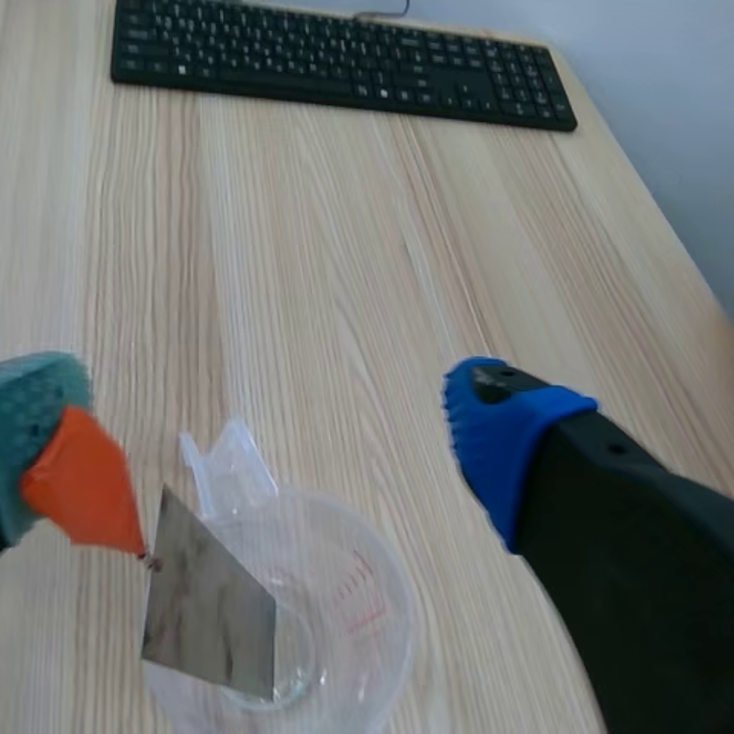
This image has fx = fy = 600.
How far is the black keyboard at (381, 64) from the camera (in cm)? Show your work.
Real size ≈ 41.0 cm
Endpoints: (112, 35), (560, 84)
Size in the image = √((560 - 112)² + (84 - 35)²) = 451 px
Depth = focal length × real size / size in the image = 600 × 41.0 / 451 = 54.5 cm
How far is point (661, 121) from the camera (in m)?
0.624
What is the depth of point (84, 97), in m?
0.451
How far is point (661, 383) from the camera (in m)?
0.410
